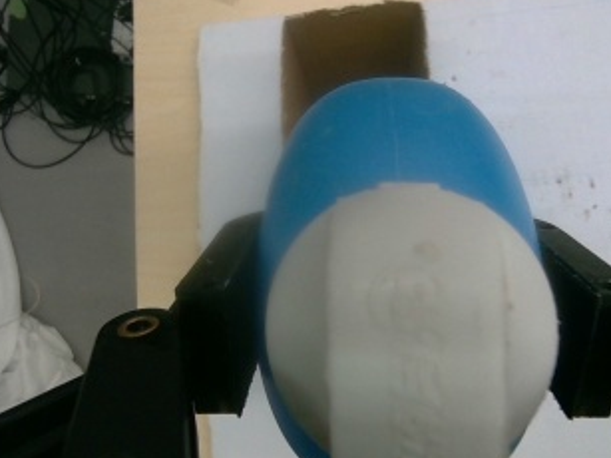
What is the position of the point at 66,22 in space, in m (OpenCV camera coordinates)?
(-0.642, -0.558, 1.224)

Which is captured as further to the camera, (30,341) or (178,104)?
(30,341)

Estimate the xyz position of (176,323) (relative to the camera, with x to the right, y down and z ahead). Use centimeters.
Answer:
(-2.2, 1.6, 7.5)

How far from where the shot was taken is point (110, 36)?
1200 millimetres

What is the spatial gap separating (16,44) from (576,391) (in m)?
1.57

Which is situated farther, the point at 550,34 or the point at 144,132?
the point at 144,132

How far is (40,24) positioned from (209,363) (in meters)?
1.49

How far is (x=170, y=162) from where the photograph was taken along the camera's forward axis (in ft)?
1.66

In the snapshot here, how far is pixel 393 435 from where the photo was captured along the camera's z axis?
2.11 inches

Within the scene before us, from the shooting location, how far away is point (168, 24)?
52.4 centimetres

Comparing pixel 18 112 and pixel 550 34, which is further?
pixel 18 112

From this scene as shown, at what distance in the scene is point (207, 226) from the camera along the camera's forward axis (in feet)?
1.56

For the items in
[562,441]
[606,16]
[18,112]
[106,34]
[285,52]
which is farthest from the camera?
[18,112]

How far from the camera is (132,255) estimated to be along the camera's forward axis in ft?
3.98

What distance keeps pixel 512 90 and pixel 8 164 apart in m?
1.39

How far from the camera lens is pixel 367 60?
35.7 centimetres

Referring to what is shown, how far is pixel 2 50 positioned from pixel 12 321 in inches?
30.28

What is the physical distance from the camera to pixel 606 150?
0.40 meters

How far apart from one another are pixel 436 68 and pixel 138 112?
34.4 cm

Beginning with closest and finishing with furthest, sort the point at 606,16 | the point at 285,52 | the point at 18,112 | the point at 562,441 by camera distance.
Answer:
the point at 285,52 < the point at 562,441 < the point at 606,16 < the point at 18,112

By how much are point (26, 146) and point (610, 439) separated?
1497 mm

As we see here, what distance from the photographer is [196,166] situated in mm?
496

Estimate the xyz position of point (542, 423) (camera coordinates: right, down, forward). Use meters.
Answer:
(0.223, 0.183, 0.387)
